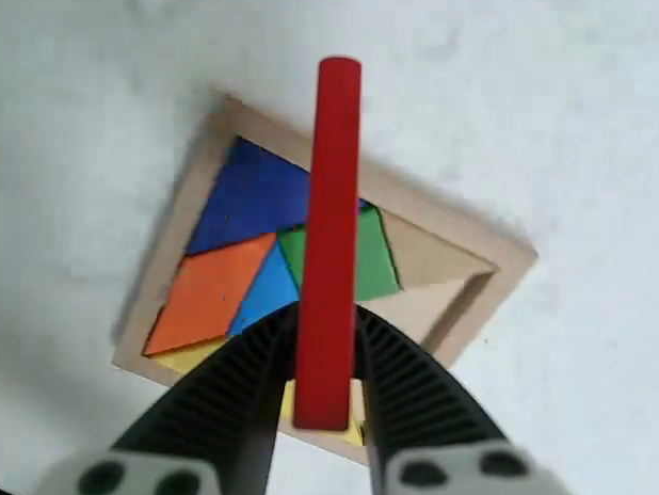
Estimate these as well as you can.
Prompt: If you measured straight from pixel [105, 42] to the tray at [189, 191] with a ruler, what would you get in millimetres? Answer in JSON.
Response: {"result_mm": 52}

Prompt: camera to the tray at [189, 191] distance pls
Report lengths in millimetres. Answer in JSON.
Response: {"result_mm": 168}

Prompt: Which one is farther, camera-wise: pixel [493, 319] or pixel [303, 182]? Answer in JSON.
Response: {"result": "pixel [493, 319]"}

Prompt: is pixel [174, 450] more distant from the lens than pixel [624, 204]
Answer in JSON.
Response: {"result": false}

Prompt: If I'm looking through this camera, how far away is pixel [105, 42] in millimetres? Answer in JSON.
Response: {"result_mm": 149}

